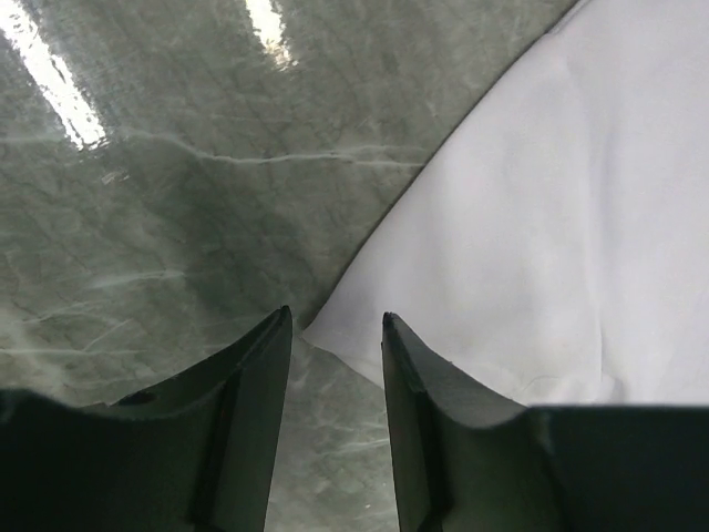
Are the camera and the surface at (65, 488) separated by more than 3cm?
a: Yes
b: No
a: Yes
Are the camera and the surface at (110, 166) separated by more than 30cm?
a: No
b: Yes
a: No
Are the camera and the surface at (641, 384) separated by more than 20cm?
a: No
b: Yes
b: Yes
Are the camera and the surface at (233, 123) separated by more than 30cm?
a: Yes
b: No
b: No
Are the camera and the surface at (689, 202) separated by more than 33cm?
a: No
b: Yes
a: No
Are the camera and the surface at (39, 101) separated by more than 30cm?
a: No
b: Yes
a: No
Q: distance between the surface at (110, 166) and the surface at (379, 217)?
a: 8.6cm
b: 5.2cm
a: 8.6cm
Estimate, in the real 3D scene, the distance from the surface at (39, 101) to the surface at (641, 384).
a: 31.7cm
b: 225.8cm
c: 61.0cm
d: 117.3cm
a: 31.7cm
